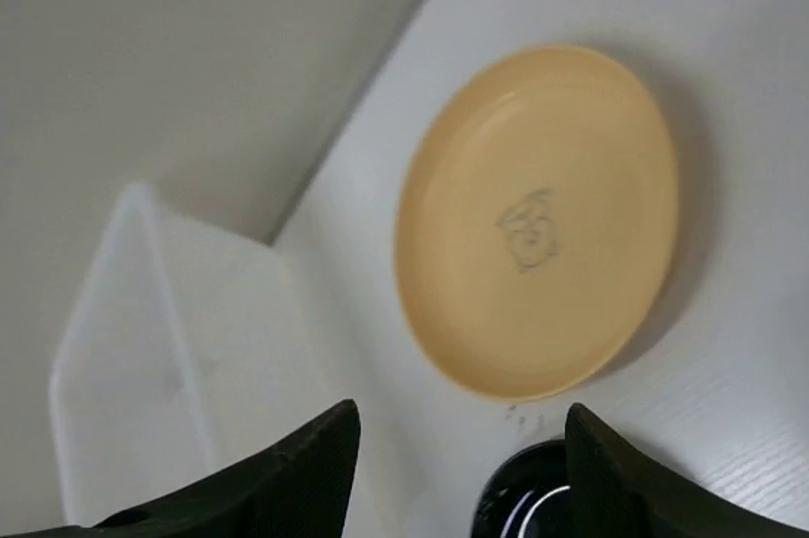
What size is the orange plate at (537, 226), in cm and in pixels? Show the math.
True span ≈ 19.7 cm
Edge pixels: (536, 48), (536, 398)
Span in the image = 398 - 48 = 350 px
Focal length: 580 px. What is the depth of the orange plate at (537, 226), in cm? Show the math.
Distance = focal length · true span / span in the image = 580 · 19.7 / 350 = 32.6 cm
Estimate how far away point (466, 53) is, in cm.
39.2
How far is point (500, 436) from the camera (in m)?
0.36
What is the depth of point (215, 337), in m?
0.40
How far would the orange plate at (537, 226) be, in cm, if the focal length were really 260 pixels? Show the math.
Distance = focal length · true span / span in the image = 260 · 19.7 / 350 = 14.6 cm
